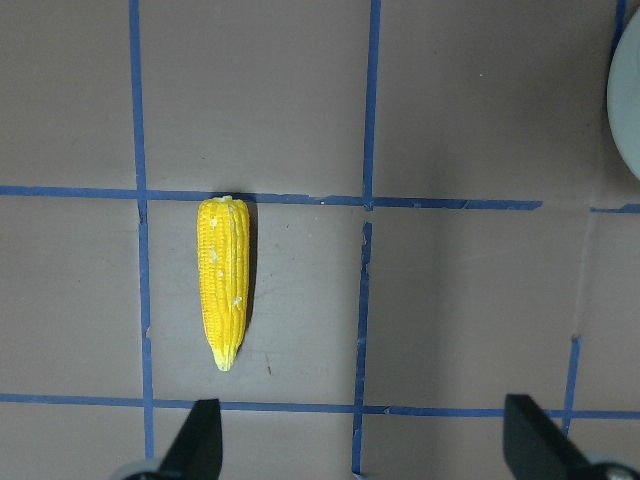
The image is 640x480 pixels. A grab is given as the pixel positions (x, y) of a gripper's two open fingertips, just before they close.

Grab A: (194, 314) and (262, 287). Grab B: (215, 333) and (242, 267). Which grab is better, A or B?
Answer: A

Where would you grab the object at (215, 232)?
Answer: [[195, 282], [258, 285]]

